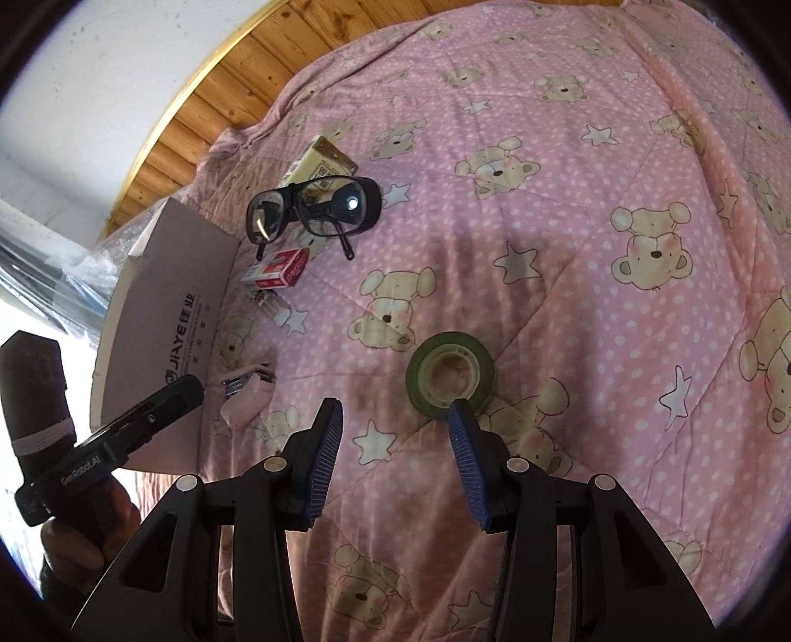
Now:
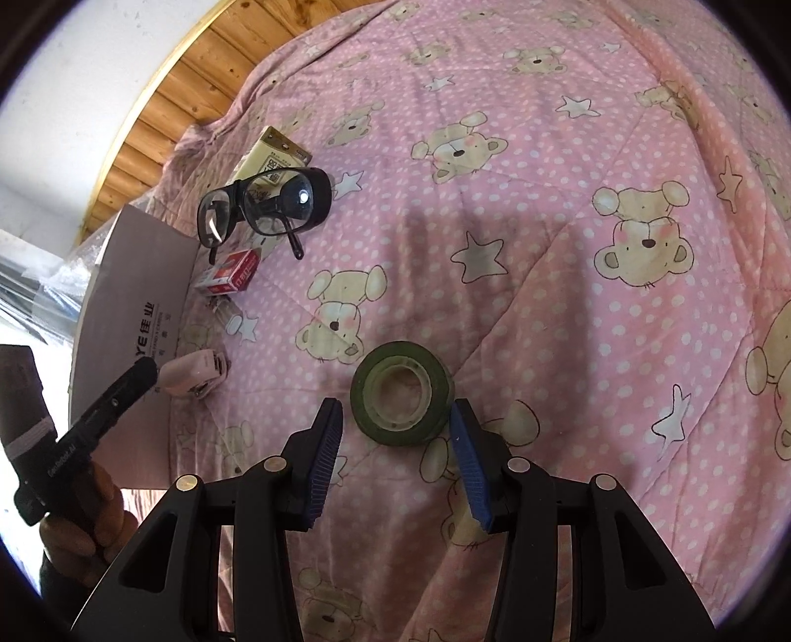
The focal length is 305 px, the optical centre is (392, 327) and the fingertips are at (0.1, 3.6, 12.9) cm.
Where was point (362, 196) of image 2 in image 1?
[410, 206]
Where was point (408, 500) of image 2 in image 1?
[453, 470]
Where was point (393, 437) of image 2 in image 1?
[443, 413]
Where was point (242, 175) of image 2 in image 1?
[295, 179]
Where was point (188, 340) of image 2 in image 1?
[229, 331]
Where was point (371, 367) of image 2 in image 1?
[426, 353]
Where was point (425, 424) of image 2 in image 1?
[473, 402]
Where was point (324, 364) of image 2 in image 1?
[377, 352]
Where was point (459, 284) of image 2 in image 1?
[500, 285]
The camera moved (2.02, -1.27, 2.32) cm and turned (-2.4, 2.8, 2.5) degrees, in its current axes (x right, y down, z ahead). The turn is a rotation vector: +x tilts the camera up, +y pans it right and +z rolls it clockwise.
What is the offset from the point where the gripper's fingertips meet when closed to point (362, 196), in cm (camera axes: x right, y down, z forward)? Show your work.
Same point in image 1: (410, 206)
Lens distortion: too large to triangulate
Depth ≈ 19.4 cm
Right of the camera ≈ -2.0 cm
Down from the camera ≈ -8.9 cm
From the fingertips = (right, down, depth) − fingertips = (-2.0, -8.9, 19.4) − (0.1, 3.6, 12.9) = (-2.1, -12.5, 6.5) cm
Between the fingers? no
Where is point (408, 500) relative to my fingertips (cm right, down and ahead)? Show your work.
Same point in image 1: (453, 470)
Lens distortion: too large to triangulate
Depth ≈ 12.1 cm
Right of the camera ≈ 0.7 cm
Down from the camera ≈ 7.8 cm
From the fingertips = (right, down, depth) − fingertips = (0.7, 7.8, 12.1) − (0.1, 3.6, 12.9) = (0.6, 4.2, -0.8) cm
Between the fingers? no
